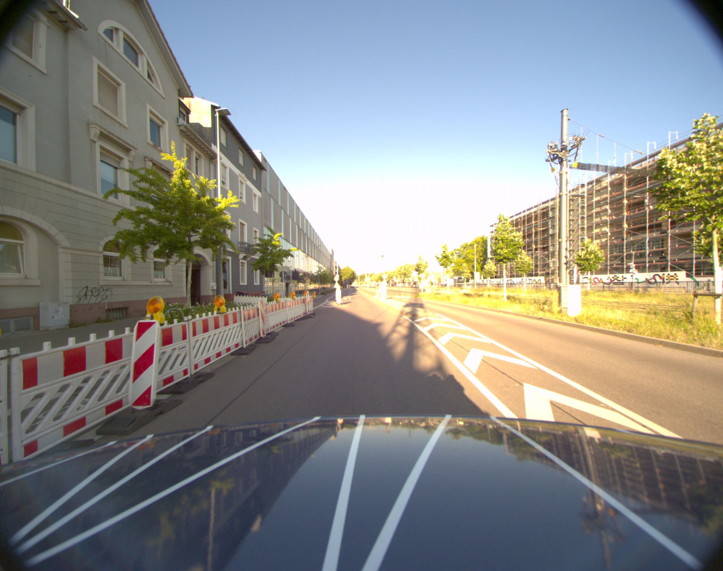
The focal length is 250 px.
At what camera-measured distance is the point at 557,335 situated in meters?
7.62

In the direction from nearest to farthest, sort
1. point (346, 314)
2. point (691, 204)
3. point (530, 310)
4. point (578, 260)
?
point (691, 204)
point (530, 310)
point (346, 314)
point (578, 260)

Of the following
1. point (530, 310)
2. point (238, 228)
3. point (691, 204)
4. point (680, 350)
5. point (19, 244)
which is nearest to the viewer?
point (680, 350)

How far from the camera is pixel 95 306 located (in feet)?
33.4

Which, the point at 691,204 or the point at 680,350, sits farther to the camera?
the point at 691,204

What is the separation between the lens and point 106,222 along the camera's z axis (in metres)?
10.6

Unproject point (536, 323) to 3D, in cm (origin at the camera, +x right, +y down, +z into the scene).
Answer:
(663, 135, 970)

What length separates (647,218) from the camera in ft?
138

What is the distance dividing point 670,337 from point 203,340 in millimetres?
10675

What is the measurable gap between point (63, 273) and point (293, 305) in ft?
26.4

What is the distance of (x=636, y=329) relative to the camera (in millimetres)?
7344

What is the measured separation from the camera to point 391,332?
901 cm

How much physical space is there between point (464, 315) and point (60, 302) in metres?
16.4

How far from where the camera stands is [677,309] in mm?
8011

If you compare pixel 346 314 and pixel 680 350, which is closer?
pixel 680 350

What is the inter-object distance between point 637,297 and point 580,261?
636 centimetres

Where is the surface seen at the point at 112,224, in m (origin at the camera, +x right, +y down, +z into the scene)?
(-9.50, -2.40, 9.62)

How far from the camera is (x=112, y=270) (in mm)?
11123

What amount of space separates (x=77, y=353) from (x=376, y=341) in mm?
5984

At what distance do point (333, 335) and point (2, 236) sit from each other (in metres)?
10.9

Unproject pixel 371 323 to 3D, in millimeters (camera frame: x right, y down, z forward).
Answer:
(390, 1549, 11083)

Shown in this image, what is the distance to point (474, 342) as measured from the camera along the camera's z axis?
6966mm

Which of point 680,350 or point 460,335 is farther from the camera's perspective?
point 460,335
